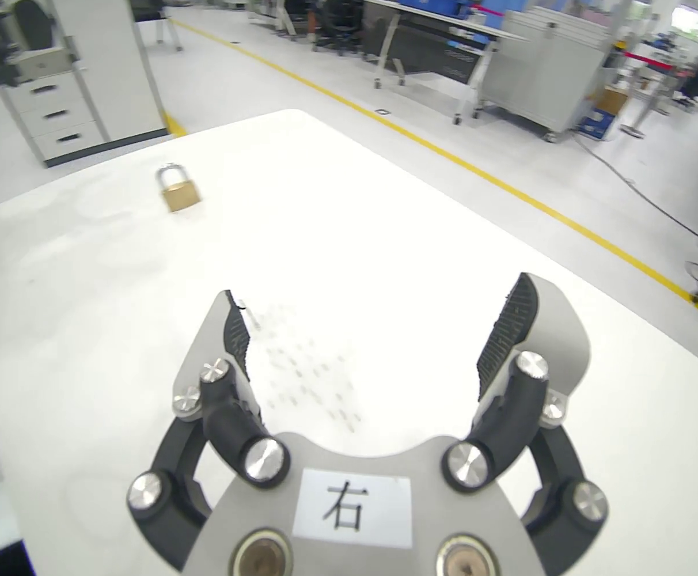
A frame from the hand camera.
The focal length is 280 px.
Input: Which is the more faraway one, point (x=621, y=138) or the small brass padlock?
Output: point (x=621, y=138)
